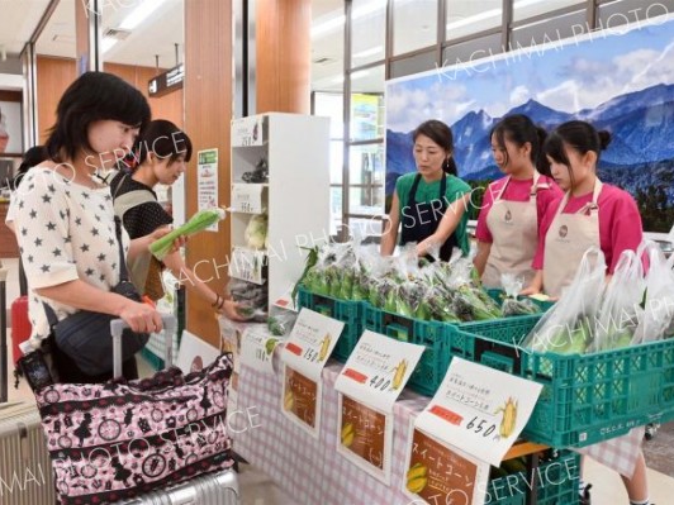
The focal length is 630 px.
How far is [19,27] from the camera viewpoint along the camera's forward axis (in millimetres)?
10341

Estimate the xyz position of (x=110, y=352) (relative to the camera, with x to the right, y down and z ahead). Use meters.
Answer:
(-0.60, 0.26, 1.67)

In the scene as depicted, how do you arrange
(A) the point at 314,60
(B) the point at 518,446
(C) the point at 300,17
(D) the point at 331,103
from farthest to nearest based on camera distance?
(D) the point at 331,103 → (A) the point at 314,60 → (C) the point at 300,17 → (B) the point at 518,446

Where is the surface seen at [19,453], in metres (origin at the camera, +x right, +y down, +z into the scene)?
(-0.89, 0.57, 1.78)

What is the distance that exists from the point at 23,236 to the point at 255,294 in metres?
1.72

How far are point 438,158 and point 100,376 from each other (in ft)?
5.91

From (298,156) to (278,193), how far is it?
0.21 meters

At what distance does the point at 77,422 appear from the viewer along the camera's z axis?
4.65 feet

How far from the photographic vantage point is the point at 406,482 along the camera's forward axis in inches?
62.8

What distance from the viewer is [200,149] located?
4.05m

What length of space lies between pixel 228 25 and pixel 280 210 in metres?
1.43

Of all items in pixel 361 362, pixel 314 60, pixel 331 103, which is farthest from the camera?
pixel 331 103

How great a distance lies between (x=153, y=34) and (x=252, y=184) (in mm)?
8207

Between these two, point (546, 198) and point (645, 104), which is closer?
point (546, 198)

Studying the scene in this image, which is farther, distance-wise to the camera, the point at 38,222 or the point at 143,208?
the point at 143,208

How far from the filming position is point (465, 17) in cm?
710

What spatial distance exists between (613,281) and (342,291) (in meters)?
0.84

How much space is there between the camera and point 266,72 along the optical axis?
403 centimetres

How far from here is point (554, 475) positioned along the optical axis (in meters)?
1.80

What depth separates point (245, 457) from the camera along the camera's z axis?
266 centimetres

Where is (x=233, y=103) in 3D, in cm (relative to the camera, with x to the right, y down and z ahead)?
(-61, -89, 374)

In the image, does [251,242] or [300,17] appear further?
[300,17]

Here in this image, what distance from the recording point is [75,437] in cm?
142
